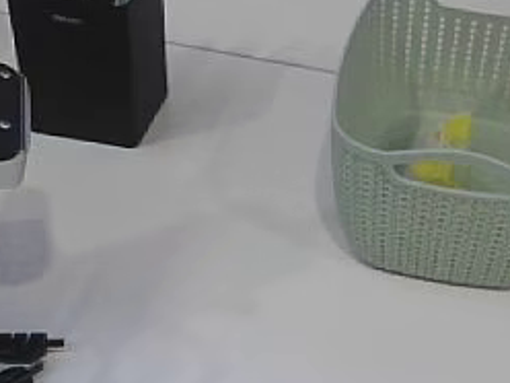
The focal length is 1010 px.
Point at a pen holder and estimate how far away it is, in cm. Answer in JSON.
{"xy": [91, 56], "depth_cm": 62.5}
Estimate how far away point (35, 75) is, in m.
0.64
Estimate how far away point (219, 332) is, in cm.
54.9
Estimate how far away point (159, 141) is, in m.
0.68
